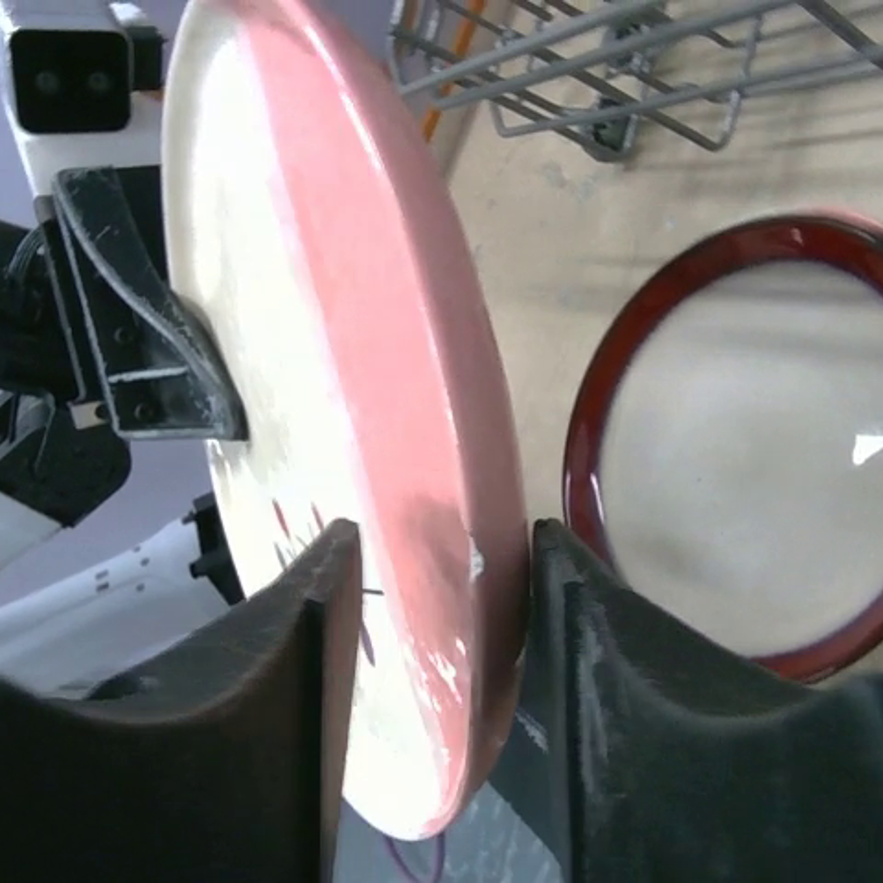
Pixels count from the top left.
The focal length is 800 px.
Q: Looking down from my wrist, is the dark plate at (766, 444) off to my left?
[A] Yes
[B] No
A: B
